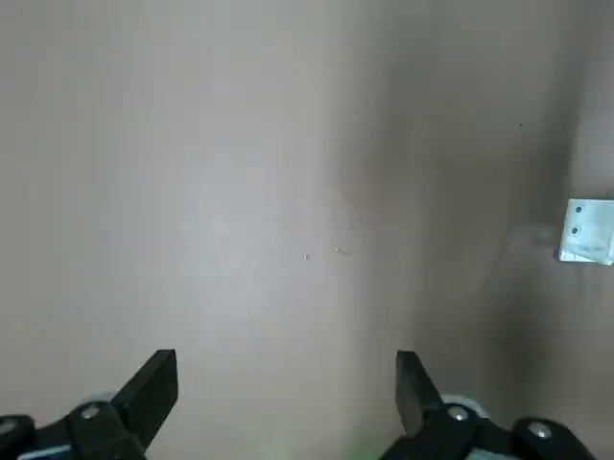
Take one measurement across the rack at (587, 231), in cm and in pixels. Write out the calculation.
Actual size ≈ 10.2 cm
Edges: (584, 263), (585, 200)
Apparent size = √((585 − 584)² + (263 − 200)²) = 63 px
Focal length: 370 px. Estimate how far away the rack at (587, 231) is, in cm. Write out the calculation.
Depth = focal length × actual size / apparent size = 370 × 10.2 / 63 = 59.9 cm
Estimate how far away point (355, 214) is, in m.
0.581
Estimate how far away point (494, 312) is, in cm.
62.0
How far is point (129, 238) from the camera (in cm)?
58.5
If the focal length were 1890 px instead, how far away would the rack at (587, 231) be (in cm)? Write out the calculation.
Depth = focal length × actual size / apparent size = 1890 × 10.2 / 63 = 306.0 cm
